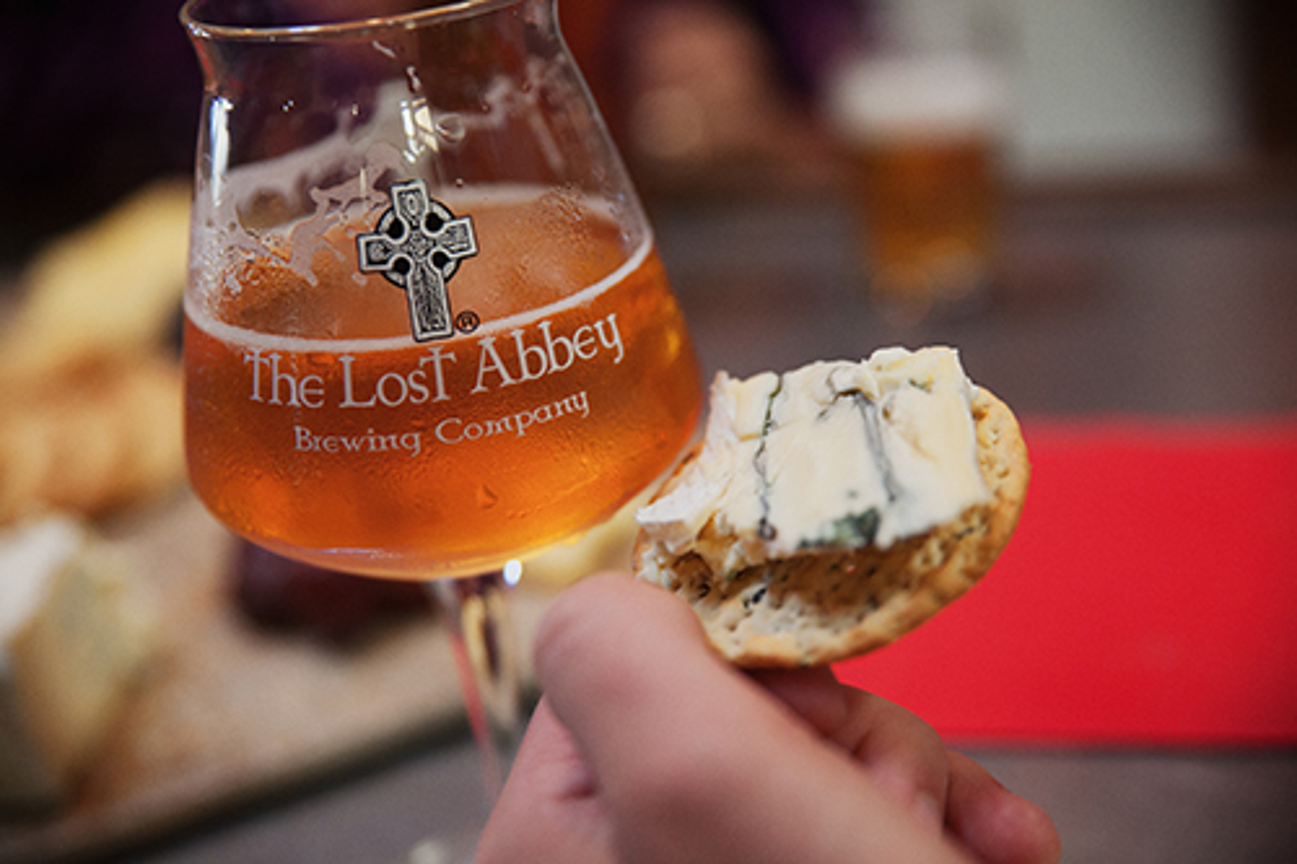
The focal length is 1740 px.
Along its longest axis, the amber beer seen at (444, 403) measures 8.2 centimetres.
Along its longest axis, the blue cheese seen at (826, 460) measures 5.0 centimetres.
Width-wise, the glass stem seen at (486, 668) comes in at 1.2 centimetres.
